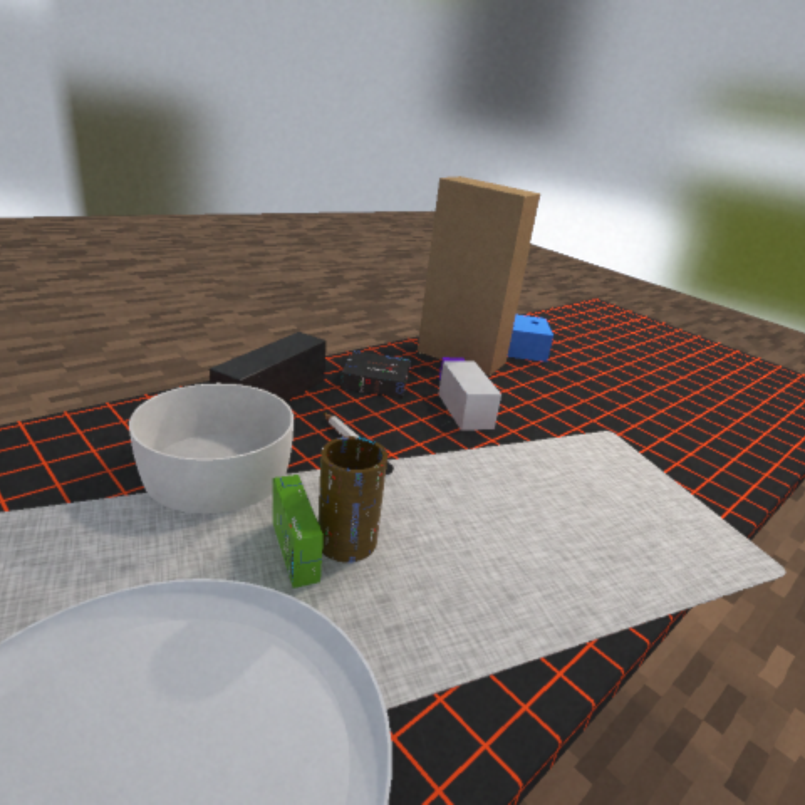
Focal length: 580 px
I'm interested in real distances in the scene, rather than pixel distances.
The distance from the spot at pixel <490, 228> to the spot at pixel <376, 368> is 22cm.
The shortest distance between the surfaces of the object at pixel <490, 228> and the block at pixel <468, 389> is 7cm.
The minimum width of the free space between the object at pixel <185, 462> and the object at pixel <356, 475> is 6cm.
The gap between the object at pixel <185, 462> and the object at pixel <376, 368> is 14cm.
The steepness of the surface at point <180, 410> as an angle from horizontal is 86 degrees.
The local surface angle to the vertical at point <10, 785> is 90 degrees.
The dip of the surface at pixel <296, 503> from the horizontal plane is 0 degrees.
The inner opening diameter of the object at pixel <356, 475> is 4cm.
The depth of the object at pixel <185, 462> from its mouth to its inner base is 5cm.
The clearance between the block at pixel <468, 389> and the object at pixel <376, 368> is 4cm.
